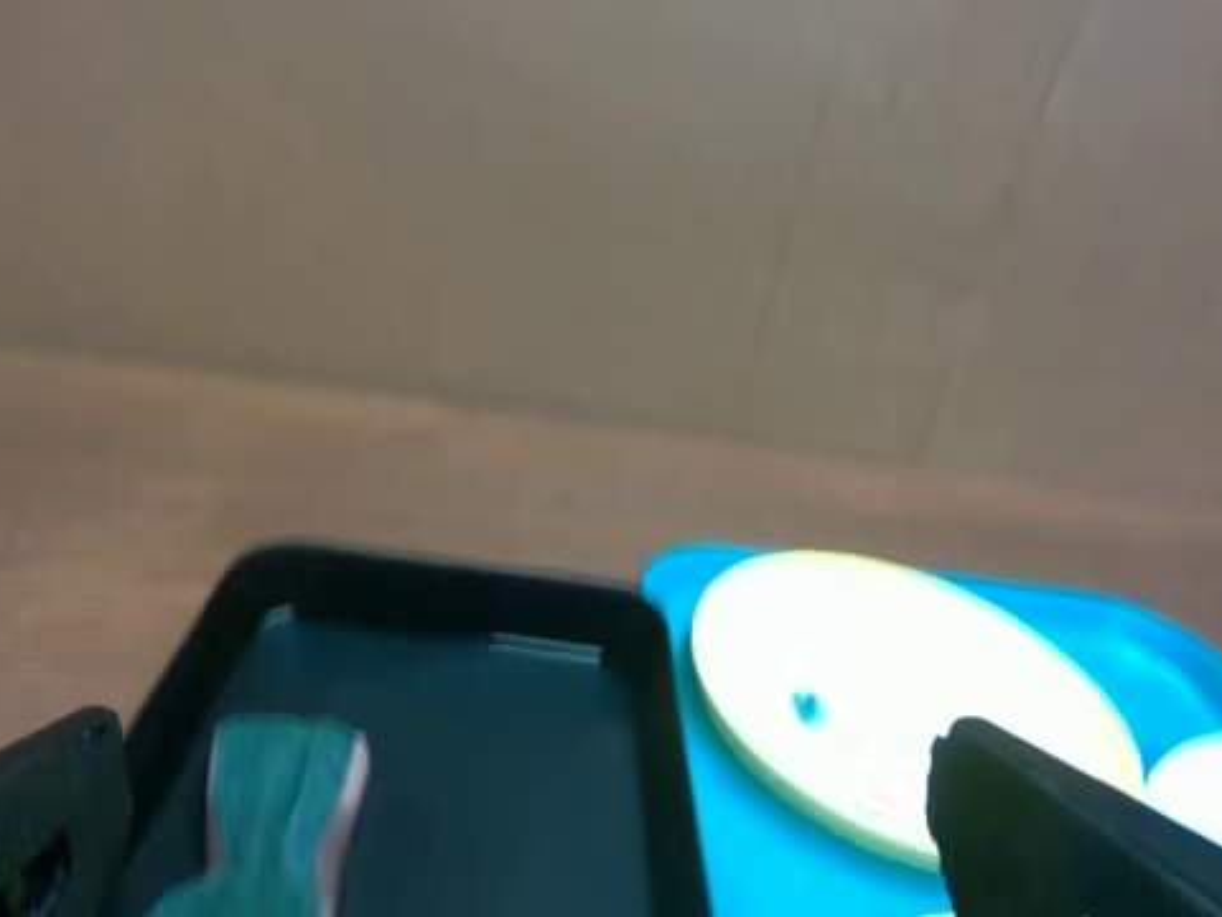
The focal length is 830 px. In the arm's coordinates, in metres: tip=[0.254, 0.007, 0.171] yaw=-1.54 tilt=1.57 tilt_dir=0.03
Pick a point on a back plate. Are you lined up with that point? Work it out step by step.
Back plate: pixel (899, 689)
Going straight down, the gripper lands: below the picture
Error right in the picture ≈ 0.198 m
Error up in the picture ≈ 0.230 m
Picture right, in the arm's axes = (cos(yaw), sin(yaw)) = (cos(-1.54), sin(-1.54)) = (0.031, -1.000)
Picture up, in the arm's axes = (-sin(yaw), cos(yaw)) = (1.000, 0.031)
Move = error right × picture right + error up × picture up = 0.198 × (0.031, -1.000) + 0.230 × (1.000, 0.031) = (0.236, -0.191) m
New position = tip + move = (0.254, 0.007) + (0.236, -0.191) = (0.490, -0.184) m
Length of the move = √(0.236² + (-0.191)²) = 0.304 m
Lined up (within 0.02 m)? 0.304 ≥ 0.02, so no
